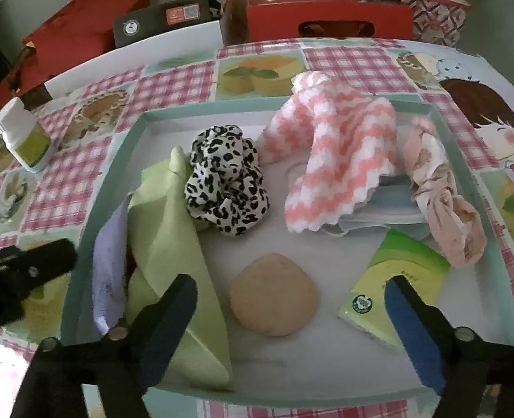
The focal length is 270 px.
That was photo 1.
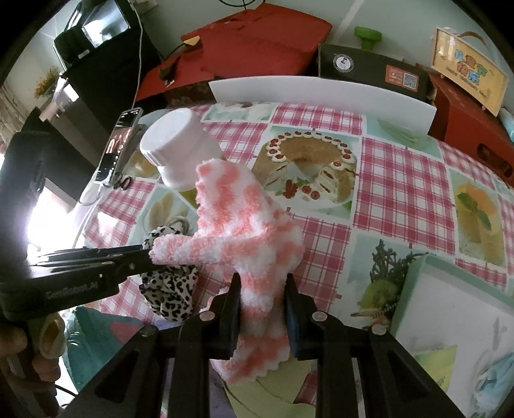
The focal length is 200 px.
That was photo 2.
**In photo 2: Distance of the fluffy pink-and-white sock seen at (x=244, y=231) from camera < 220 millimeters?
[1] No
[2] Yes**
2

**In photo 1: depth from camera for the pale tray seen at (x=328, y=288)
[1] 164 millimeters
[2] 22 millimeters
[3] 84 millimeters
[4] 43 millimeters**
1

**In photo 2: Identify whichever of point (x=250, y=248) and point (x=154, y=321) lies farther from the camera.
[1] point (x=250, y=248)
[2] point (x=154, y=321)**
2

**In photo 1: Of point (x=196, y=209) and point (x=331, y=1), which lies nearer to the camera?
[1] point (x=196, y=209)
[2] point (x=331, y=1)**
1

